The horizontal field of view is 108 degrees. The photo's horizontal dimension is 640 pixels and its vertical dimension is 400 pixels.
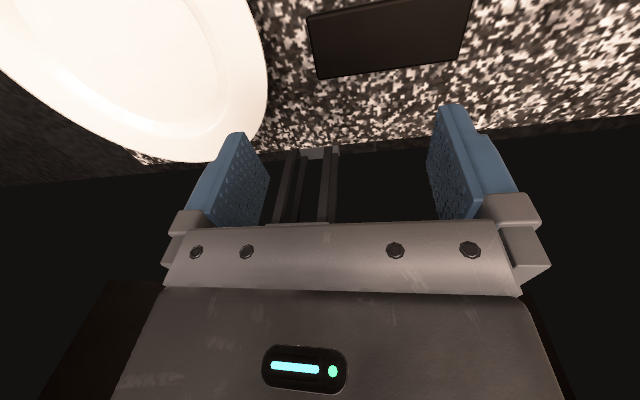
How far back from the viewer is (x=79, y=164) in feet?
6.400

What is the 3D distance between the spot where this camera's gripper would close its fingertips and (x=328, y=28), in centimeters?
11.9

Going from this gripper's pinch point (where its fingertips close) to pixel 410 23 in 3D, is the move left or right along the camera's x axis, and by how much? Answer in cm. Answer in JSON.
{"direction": "right", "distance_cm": 5.8}

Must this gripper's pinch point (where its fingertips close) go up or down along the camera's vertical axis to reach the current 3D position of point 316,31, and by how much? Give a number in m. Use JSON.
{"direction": "up", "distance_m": 0.105}

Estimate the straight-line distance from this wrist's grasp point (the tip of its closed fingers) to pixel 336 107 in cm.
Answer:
13.6

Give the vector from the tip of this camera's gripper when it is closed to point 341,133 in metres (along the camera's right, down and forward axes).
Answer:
(0.015, -0.049, 0.144)

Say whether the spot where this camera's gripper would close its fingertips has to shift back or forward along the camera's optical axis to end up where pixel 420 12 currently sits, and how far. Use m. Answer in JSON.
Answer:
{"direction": "forward", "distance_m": 0.041}

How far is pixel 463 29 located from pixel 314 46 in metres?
0.114

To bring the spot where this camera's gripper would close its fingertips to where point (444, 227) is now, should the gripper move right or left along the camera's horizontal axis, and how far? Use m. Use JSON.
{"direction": "right", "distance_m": 0.023}

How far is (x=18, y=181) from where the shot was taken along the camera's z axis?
2.246 metres

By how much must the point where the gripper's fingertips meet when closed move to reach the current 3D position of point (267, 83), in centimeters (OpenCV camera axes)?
(-5.8, -7.7, 8.3)

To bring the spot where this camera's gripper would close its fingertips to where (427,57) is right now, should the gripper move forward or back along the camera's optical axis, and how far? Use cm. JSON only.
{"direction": "forward", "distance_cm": 6.5}

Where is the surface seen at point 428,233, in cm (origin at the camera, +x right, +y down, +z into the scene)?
(2.9, 0.9, 6.2)

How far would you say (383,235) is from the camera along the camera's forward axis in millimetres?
65

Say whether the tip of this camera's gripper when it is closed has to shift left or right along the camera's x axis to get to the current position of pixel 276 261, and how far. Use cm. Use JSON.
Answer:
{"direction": "left", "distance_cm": 2.2}

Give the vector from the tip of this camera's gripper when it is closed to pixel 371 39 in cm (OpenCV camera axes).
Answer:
(3.1, -9.9, 5.7)

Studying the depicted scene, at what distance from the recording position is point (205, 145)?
28.3cm

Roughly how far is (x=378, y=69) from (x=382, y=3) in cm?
4.6

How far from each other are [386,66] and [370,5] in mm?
46

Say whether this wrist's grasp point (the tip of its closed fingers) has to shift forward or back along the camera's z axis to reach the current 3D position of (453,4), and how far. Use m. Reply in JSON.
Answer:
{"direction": "forward", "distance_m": 0.036}
